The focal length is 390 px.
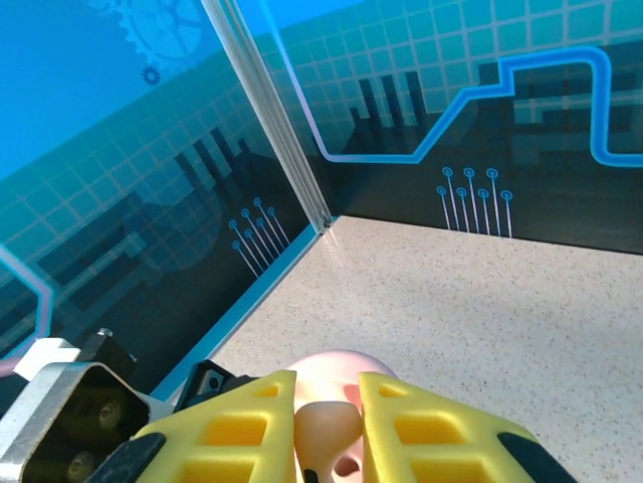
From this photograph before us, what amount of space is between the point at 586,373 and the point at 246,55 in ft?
2.38

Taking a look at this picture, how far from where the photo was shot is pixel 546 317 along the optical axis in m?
0.53

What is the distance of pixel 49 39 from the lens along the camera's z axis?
0.53m

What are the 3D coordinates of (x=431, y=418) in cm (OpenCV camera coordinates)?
(1.9, 3.1, 7.0)

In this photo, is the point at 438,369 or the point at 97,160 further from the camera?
the point at 97,160

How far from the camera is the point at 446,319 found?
22.99 inches

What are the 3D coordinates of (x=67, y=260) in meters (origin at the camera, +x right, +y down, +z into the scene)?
(-0.383, 0.022, 0.585)

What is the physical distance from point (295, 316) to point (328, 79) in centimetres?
41.9

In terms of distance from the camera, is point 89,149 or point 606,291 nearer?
point 606,291

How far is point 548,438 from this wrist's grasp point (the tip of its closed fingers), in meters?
0.44

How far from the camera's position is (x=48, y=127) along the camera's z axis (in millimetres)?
544

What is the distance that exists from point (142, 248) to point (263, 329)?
0.25 meters

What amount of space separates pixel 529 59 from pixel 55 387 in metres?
0.56

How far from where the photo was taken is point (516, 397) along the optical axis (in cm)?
46.3

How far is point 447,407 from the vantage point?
7.1cm

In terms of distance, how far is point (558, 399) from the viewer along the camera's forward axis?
44.4 centimetres

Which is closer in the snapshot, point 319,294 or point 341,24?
point 341,24

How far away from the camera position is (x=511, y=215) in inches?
24.94

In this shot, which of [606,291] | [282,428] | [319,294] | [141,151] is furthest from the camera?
[319,294]

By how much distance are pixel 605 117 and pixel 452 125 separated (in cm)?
19.4

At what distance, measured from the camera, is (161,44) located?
0.64 m

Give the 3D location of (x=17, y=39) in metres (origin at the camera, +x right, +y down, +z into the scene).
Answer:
(-0.397, -0.267, 0.508)

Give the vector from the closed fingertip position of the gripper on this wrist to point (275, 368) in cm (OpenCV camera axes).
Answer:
(-7.7, 16.4, 54.0)

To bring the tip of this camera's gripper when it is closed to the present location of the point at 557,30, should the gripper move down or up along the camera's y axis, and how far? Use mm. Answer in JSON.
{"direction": "up", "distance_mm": 276}

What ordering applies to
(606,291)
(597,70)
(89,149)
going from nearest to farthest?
(597,70) → (606,291) → (89,149)

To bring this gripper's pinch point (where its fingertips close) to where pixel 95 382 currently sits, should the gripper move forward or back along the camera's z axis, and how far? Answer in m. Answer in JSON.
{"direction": "forward", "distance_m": 0.045}

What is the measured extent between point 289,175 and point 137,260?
0.36 m
